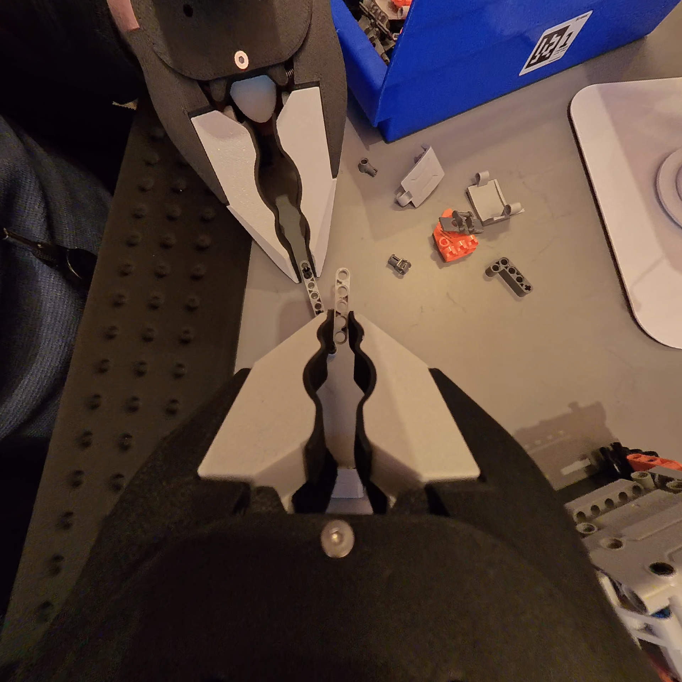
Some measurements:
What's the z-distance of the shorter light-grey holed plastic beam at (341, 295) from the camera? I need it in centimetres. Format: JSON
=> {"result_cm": 15.8}
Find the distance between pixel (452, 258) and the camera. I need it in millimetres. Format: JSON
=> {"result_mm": 207}
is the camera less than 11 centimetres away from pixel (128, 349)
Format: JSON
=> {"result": false}
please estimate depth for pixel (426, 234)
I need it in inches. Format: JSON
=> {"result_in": 8.6}
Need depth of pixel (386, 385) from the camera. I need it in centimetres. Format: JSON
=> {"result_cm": 8.8}
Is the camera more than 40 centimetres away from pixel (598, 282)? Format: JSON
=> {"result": false}
